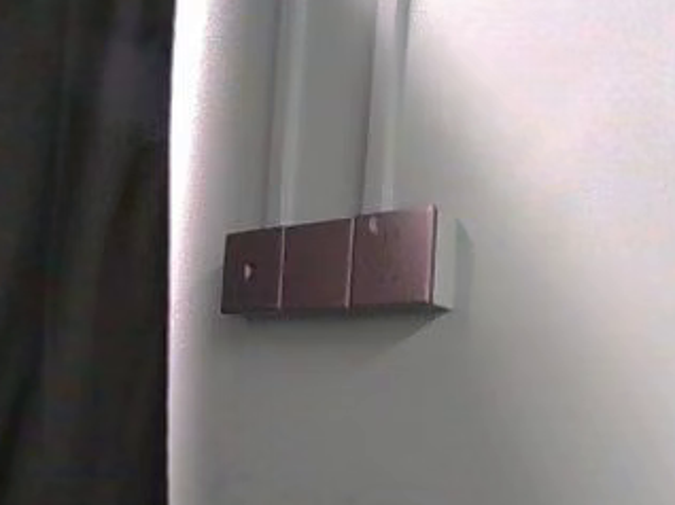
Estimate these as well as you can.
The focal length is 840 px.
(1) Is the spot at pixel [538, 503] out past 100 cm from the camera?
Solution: No
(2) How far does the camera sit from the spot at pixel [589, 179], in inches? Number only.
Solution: 27.6
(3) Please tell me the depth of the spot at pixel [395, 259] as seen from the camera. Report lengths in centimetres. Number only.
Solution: 76.0
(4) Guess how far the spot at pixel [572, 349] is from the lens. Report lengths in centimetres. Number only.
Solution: 67.8
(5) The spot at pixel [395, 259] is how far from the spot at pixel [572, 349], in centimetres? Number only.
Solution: 17.5
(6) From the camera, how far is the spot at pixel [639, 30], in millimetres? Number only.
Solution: 702
